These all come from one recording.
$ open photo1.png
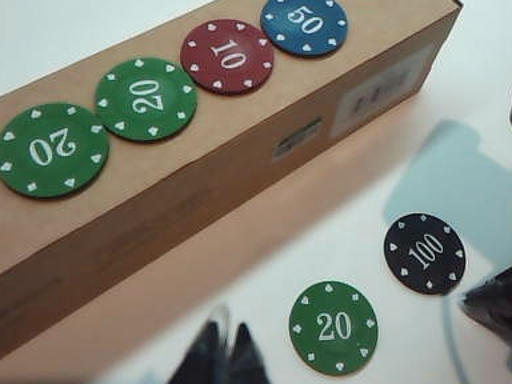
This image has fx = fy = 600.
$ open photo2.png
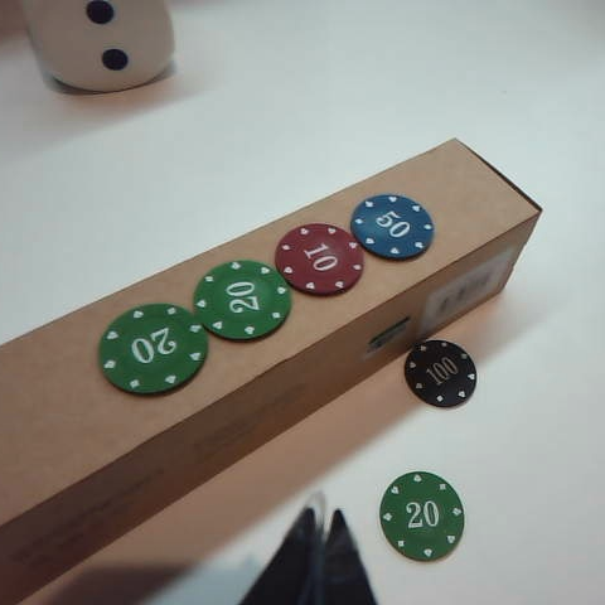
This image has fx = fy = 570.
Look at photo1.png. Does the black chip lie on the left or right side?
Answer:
Right.
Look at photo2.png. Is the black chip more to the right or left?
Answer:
Right.
